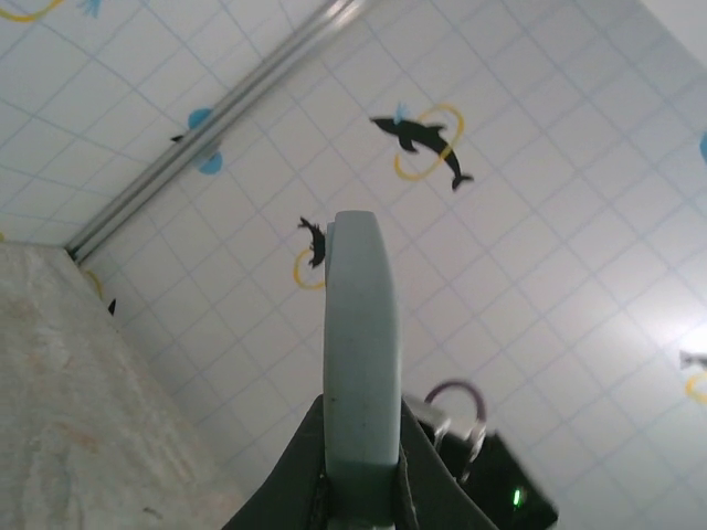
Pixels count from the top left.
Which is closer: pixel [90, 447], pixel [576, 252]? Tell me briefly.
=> That would be pixel [90, 447].
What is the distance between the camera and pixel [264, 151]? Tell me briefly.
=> Around 72.3 cm.
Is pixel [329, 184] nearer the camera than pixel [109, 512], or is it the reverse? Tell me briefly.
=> Pixel [109, 512], by the look of it.
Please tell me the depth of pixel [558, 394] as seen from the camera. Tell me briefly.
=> Close to 65.8 cm.
